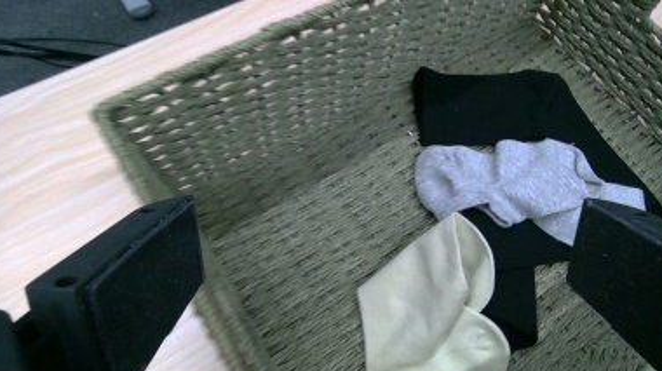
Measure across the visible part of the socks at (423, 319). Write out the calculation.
True size ~ 7.7 cm
Edges: (363, 326), (482, 313)
Size in the image = sqrt((482 - 363)**2 + (326 - 313)**2) = 120 px
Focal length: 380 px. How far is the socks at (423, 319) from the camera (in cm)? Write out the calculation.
Depth = focal length * true size / size in the image = 380 * 7.7 / 120 = 24.4 cm
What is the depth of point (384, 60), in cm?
28.6
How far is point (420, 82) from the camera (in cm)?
32.6
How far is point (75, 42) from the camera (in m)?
1.127
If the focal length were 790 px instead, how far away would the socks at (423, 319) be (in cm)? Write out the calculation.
Depth = focal length * true size / size in the image = 790 * 7.7 / 120 = 50.7 cm
